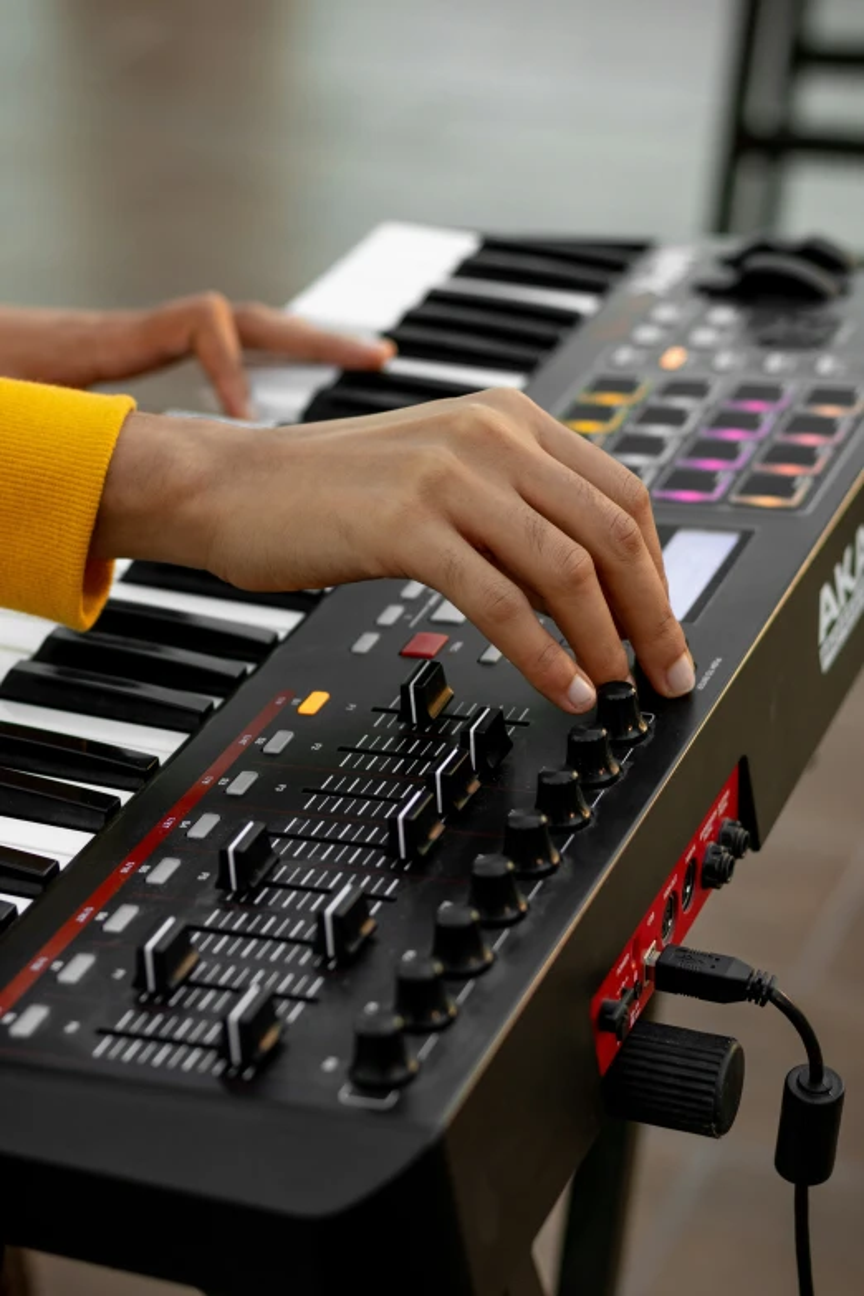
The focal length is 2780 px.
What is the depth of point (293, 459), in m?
0.995
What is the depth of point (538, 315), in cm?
137.8
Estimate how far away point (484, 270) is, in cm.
145.9
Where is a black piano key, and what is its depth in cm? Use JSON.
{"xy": [143, 662], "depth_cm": 105.9}
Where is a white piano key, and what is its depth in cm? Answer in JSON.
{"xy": [212, 606], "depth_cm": 111.6}
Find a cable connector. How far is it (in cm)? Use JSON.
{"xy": [709, 977], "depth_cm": 92.0}
